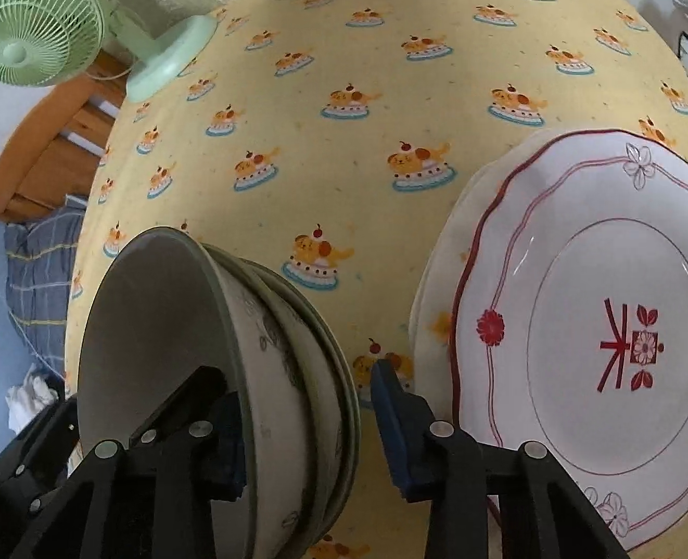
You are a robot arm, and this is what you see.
Query: Is the spot at pixel (473, 270) out past 150 mm from the camera? (Y/N)
Result: N
Query: Quick one: depth of the spot at pixel (292, 393)? Measure in millimeters. Number only.
Result: 68
Query: what depth is the spot at pixel (231, 230) at
Measure in millimeters. Number only.
Result: 208
Query: How much greater is the camera distance to the spot at pixel (368, 318) than to the spot at pixel (156, 372)? Measure in millimeters. Number only.
Result: 37
